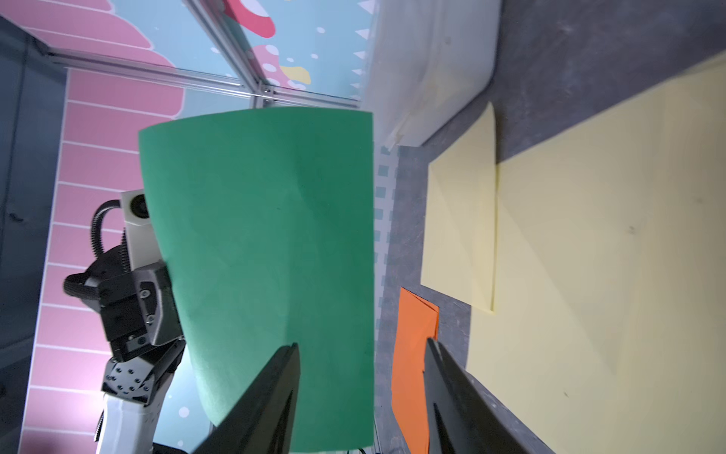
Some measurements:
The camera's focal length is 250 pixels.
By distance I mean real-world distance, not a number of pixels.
<question>Now find how far point <509, 206> is from point <480, 104>.</question>
<answer>approx 134 mm</answer>
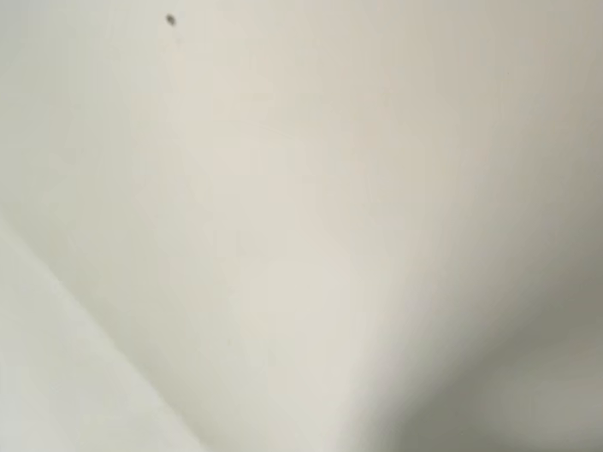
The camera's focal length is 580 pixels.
<question>Now find how far point <345, 44> is from point <36, 243>.</question>
<answer>approx 101 mm</answer>
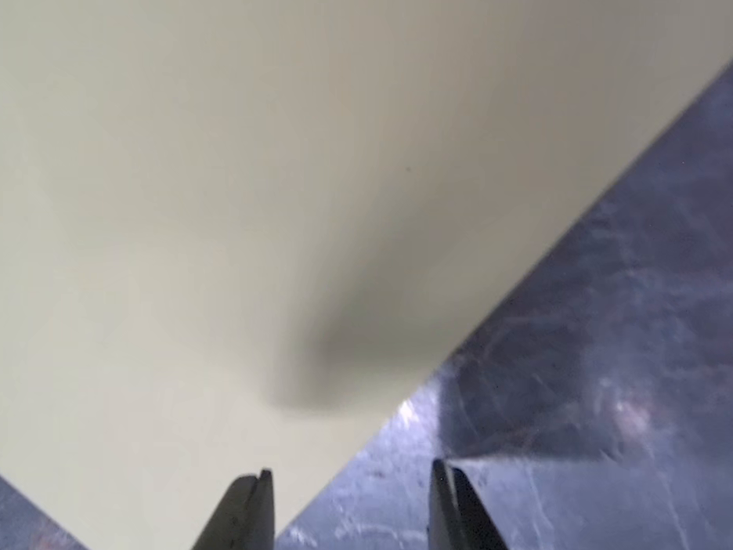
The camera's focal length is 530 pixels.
<question>Now find how far point <398, 54> is from point <633, 251>.</question>
<answer>approx 49 mm</answer>
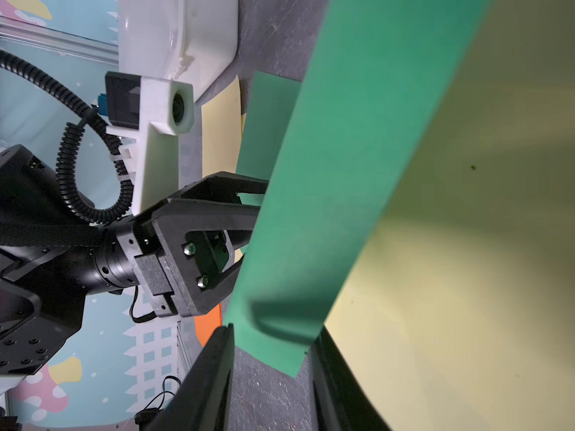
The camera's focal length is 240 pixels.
<question>Now find how far point <241, 18> is from point <151, 333>.</question>
<answer>approx 813 mm</answer>
